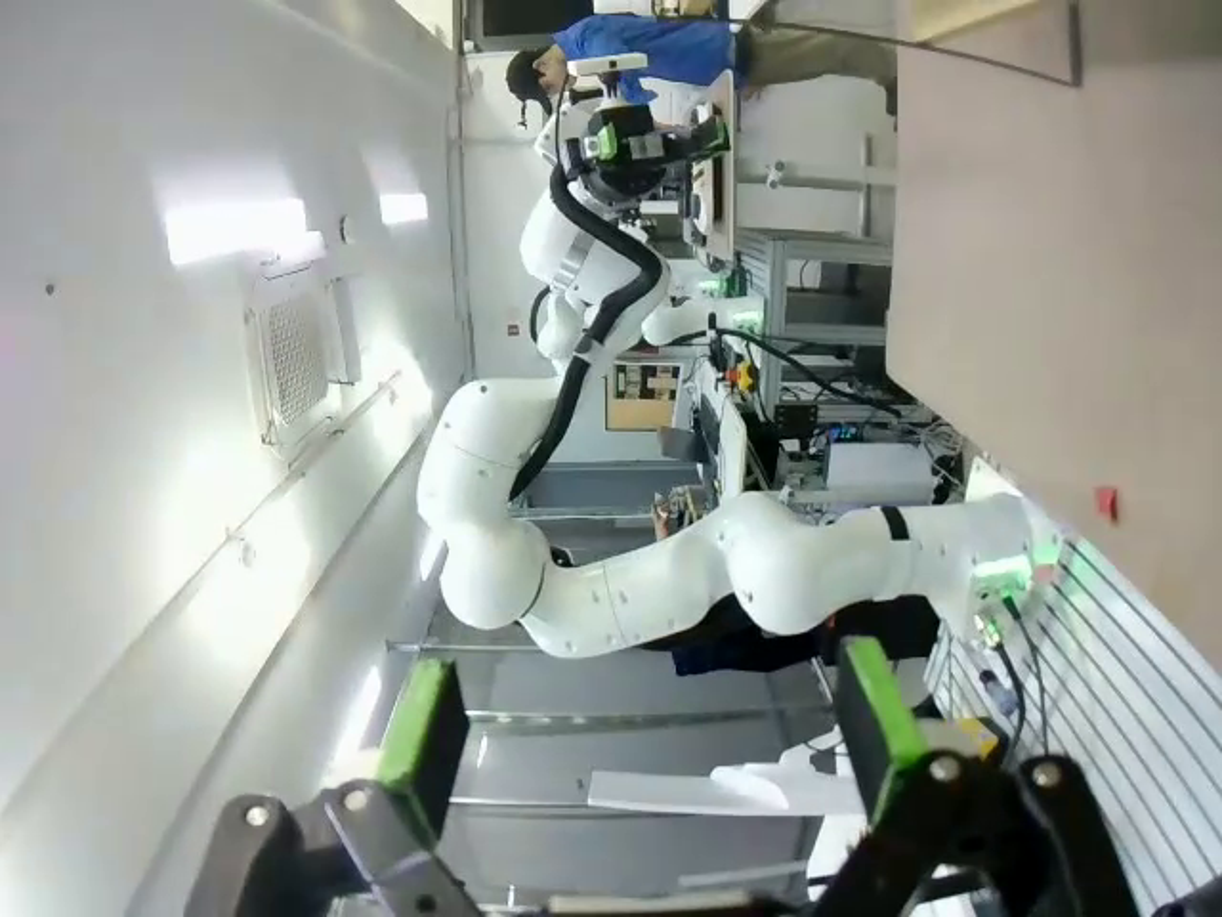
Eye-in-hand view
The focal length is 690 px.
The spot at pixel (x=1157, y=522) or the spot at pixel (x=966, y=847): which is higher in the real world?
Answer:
The spot at pixel (x=966, y=847)
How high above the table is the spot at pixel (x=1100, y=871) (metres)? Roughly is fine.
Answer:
0.33 m
